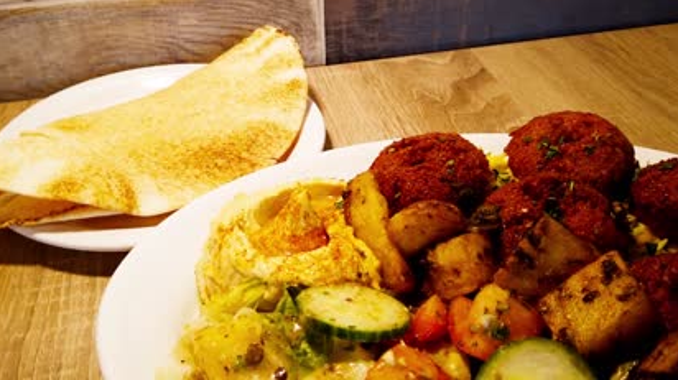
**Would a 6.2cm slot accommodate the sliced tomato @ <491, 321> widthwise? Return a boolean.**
True

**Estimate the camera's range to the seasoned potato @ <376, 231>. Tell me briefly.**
The depth of the seasoned potato @ <376, 231> is 39.2cm.

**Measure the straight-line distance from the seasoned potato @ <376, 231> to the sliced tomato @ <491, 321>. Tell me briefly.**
Measured in 3D, the distance from the seasoned potato @ <376, 231> to the sliced tomato @ <491, 321> is 5.9cm.

